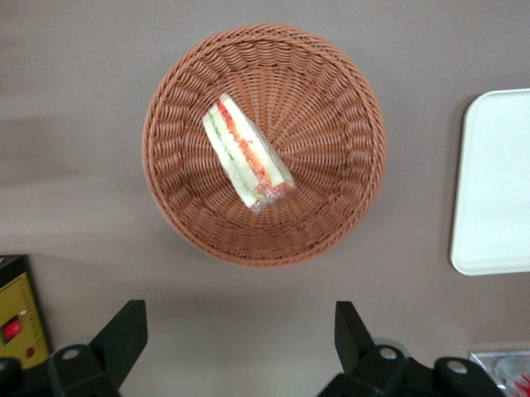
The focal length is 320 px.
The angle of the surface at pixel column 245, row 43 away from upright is 24 deg.
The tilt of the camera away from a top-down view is 16 deg.
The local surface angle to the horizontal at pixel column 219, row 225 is 57 deg.
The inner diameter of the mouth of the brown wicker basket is 11 inches.
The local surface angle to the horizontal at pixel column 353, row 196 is 62 deg.
